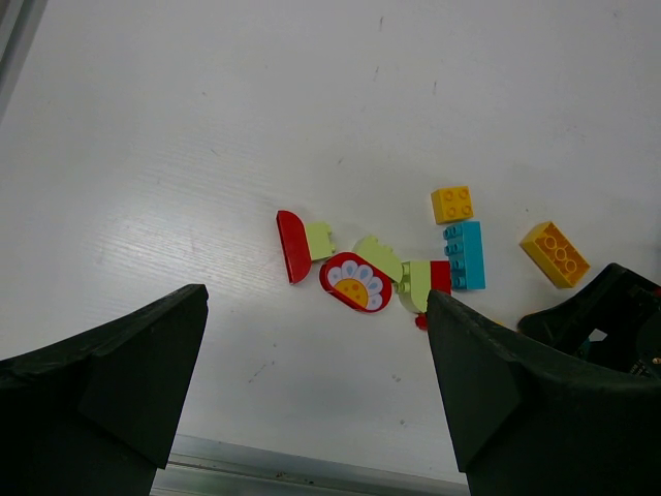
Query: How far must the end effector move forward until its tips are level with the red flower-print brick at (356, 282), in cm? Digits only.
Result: 11.9
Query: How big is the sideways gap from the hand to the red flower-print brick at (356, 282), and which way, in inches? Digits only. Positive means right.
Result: 1.1
